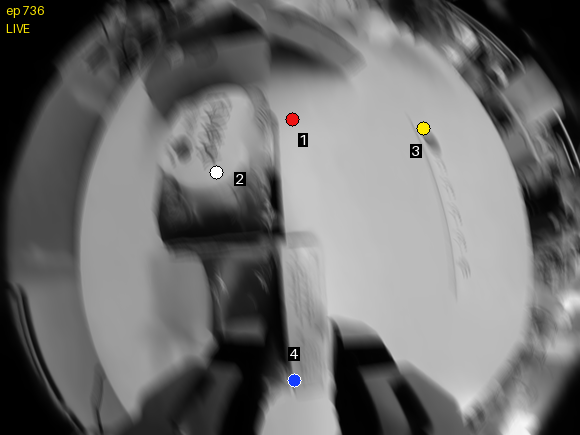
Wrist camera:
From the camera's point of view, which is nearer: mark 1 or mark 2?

Mark 2.

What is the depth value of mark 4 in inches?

4.1 in.

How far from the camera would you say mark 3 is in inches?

9.6 in.

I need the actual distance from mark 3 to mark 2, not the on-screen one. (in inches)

13.0 in.

